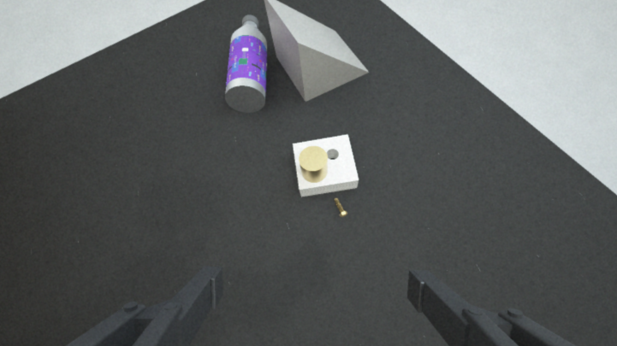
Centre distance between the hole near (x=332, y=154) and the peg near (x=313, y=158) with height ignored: 1.4 inches
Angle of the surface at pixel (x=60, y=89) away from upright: 90°
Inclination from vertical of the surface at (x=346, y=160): 90°
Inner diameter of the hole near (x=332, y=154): 0.7 inches
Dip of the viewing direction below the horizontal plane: 64°
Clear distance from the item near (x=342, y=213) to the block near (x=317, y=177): 0.5 inches
